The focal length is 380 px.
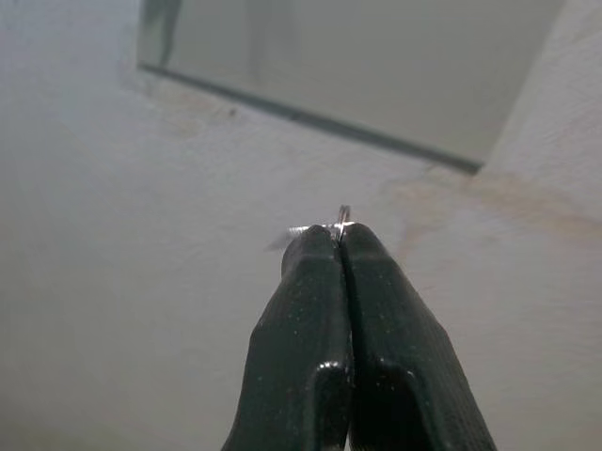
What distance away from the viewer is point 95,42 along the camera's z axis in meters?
0.33

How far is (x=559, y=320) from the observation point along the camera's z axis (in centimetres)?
31.2

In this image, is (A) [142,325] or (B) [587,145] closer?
(B) [587,145]

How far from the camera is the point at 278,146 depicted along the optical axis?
317 mm

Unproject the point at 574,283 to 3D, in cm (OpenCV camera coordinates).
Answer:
(21.6, 4.9, 29.7)

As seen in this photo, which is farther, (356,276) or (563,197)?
(563,197)

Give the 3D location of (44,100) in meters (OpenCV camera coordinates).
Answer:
(-0.247, -0.118, 0.365)

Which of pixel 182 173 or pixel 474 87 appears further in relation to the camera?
pixel 182 173

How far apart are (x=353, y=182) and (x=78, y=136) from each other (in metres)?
0.27

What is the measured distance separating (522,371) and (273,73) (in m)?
0.34

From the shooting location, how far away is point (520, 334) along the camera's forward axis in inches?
12.83

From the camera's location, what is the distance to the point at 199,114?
1.066 ft

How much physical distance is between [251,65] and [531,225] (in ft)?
0.82

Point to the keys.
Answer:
[344,216]

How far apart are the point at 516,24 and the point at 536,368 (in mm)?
283

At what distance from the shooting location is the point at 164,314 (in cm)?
43.4

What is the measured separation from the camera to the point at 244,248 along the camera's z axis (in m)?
0.37

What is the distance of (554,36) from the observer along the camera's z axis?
0.775ft
